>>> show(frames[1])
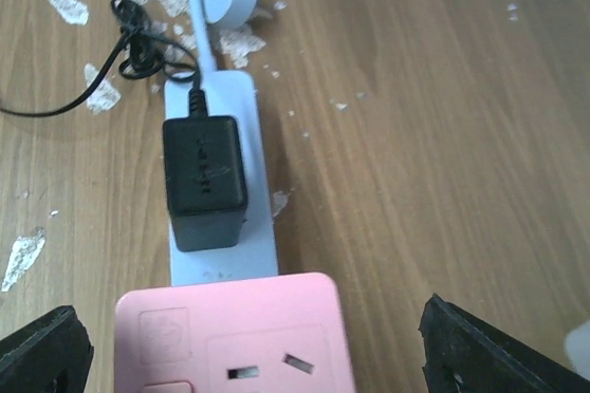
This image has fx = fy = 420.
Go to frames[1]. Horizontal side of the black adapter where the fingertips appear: right
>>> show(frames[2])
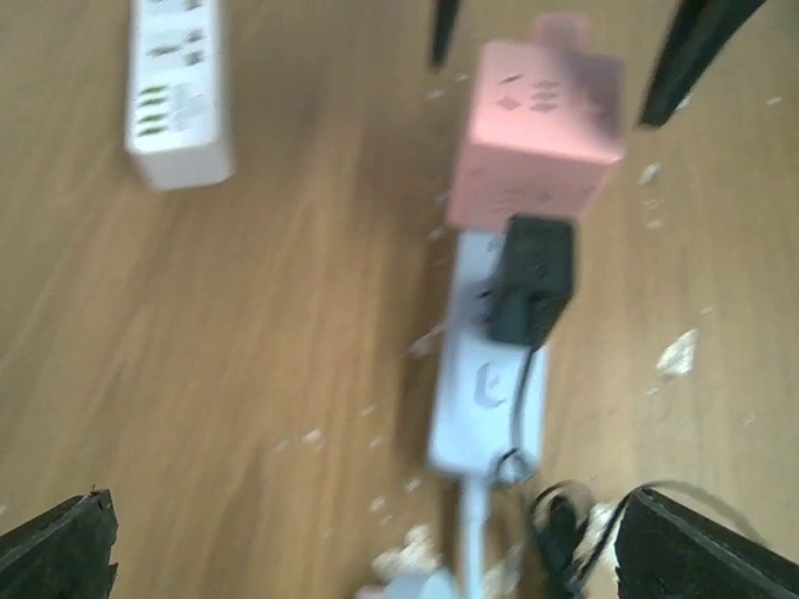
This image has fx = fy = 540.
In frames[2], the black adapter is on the right.
